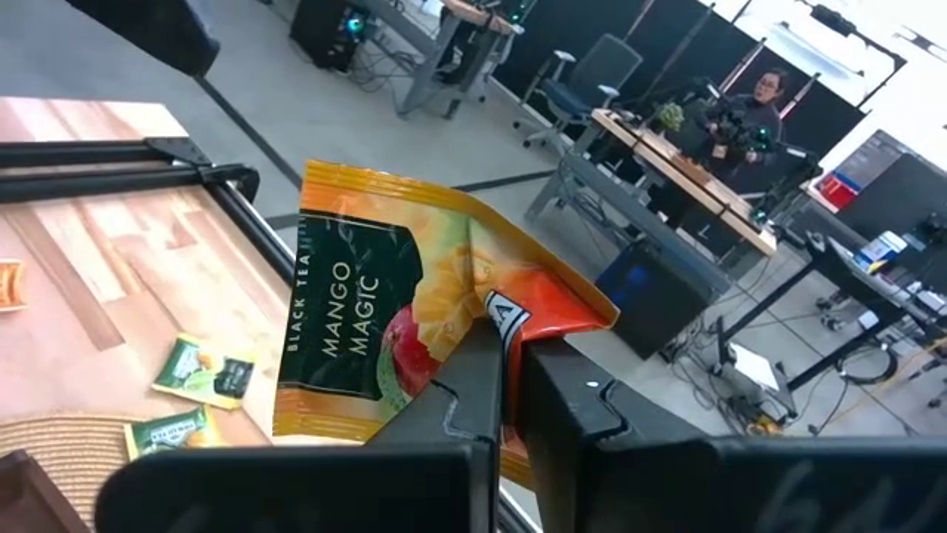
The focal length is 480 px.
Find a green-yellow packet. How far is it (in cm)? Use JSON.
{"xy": [204, 376], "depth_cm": 45.2}
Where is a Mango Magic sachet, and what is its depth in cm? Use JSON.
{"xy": [416, 264], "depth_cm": 10.9}
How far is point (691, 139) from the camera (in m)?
3.066
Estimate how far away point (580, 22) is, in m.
4.283
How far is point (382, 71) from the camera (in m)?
3.550
